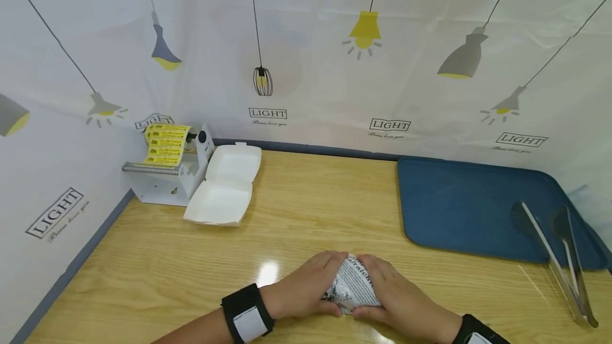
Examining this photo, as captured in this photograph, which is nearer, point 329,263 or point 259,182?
point 329,263

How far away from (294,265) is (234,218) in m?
0.157

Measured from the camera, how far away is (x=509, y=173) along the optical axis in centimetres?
59.0

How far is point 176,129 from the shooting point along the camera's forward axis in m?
0.534

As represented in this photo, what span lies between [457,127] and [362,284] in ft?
1.420

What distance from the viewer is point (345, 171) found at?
61.8cm

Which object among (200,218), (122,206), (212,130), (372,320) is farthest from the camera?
(212,130)

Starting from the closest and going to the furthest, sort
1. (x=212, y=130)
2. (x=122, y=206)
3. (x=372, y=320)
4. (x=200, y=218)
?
1. (x=372, y=320)
2. (x=200, y=218)
3. (x=122, y=206)
4. (x=212, y=130)

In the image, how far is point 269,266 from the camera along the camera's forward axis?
17.97 inches

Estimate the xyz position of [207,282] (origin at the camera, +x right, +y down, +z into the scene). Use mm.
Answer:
(-178, 223, 435)

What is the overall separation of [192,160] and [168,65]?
226mm

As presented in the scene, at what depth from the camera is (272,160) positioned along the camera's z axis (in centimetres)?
63.8

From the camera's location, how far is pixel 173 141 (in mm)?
519

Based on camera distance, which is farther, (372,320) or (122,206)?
(122,206)

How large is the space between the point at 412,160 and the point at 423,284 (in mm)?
337

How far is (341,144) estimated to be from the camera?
637mm

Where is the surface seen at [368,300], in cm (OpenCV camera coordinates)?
(9.9, 22.3, 37.6)

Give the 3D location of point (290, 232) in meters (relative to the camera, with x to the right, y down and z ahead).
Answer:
(-0.030, 0.140, 0.504)

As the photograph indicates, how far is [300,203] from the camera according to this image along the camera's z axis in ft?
1.814

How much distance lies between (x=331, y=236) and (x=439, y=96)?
0.393m

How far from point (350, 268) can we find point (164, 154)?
0.456 metres

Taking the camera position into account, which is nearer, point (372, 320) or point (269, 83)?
point (372, 320)

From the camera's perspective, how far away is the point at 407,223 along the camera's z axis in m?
0.516
